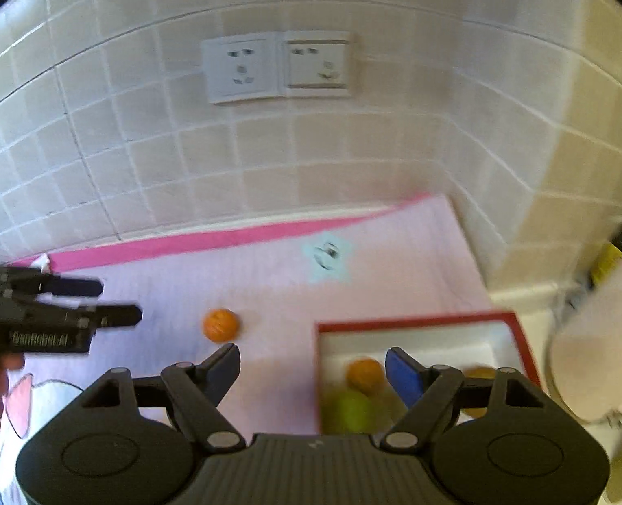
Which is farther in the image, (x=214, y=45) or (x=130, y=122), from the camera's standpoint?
(x=130, y=122)

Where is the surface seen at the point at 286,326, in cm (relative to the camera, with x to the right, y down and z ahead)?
(-2.9, 8.6, 34.7)

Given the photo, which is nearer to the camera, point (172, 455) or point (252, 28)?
point (172, 455)

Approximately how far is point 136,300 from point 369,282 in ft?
1.052

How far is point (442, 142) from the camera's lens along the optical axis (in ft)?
1.314

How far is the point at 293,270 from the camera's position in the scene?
1.315ft

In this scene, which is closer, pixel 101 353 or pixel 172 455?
pixel 172 455

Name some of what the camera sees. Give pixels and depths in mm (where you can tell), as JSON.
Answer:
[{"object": "mandarin", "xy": [220, 324], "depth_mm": 319}, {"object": "white kettle", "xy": [597, 347]}]

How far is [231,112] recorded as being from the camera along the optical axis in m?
0.343

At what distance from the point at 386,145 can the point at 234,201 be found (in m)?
0.233

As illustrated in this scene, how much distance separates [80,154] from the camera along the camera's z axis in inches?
12.82

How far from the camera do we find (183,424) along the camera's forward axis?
0.061 meters

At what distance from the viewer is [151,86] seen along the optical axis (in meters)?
0.295

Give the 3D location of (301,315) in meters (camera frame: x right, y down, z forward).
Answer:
(-0.011, 0.075, 0.356)

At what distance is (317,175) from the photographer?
1.401 ft

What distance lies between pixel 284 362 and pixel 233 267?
0.511 ft

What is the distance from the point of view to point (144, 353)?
0.316m

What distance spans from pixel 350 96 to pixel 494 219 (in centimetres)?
23.2
